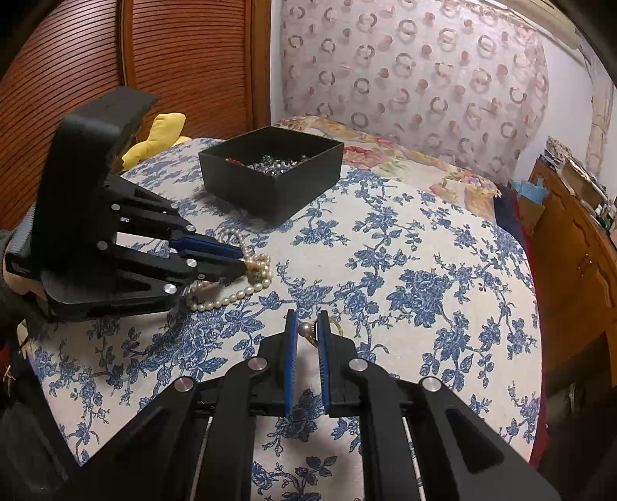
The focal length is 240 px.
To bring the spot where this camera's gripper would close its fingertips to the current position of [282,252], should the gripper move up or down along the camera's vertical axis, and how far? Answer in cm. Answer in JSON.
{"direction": "up", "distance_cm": 4.3}

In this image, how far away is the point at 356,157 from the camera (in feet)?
3.43

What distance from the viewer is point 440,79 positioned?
3.983 ft

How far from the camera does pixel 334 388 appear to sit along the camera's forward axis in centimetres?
6.9

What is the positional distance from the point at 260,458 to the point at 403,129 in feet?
7.10

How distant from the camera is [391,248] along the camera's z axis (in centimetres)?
22.4

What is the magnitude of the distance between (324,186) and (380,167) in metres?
0.84

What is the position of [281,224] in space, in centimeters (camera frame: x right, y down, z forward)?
(-2.6, -3.7, 24.2)

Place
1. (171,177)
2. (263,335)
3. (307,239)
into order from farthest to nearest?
1. (171,177)
2. (307,239)
3. (263,335)

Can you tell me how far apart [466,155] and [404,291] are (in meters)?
2.03

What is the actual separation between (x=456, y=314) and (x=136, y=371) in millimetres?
261

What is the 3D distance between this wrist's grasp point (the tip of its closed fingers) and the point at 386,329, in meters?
0.07

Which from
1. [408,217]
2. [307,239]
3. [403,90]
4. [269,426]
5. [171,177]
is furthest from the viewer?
[403,90]

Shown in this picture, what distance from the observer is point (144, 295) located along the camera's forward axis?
0.344 ft

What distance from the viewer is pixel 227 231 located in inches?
9.13

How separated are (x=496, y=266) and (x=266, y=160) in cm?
33.6

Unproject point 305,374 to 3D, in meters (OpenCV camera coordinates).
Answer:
(-0.001, 0.074, 0.141)

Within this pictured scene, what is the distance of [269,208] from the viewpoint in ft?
0.75

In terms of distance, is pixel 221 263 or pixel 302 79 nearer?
pixel 221 263

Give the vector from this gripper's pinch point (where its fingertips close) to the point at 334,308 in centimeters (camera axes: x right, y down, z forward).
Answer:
(2.0, 0.0, 4.7)

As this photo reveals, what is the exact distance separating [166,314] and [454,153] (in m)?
2.17

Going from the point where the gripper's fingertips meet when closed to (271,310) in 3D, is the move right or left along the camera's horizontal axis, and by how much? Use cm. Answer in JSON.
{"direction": "left", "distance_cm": 2.8}

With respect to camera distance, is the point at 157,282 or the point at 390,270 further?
the point at 390,270

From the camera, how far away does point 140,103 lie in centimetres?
7.3

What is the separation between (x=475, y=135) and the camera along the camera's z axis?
4.459ft

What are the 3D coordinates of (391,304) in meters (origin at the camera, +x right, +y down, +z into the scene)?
(0.068, 0.036, 0.180)

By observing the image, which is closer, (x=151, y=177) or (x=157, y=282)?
(x=157, y=282)
